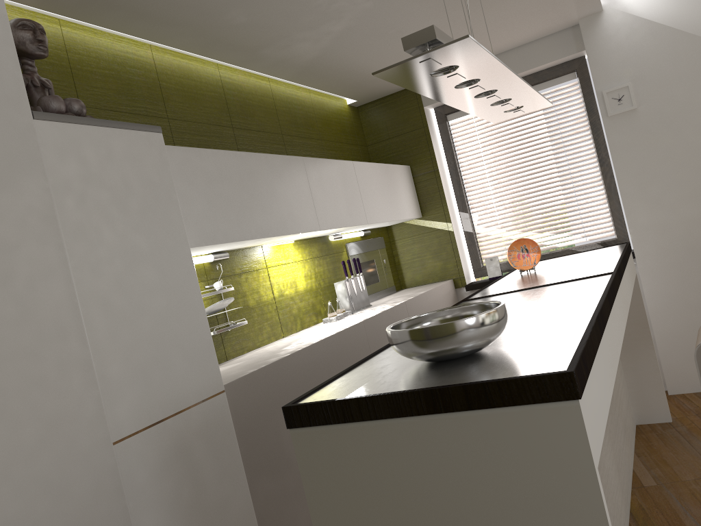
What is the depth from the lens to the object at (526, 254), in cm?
336.2
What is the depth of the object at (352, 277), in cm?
405.0
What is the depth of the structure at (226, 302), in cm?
296.7
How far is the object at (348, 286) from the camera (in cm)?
398.0
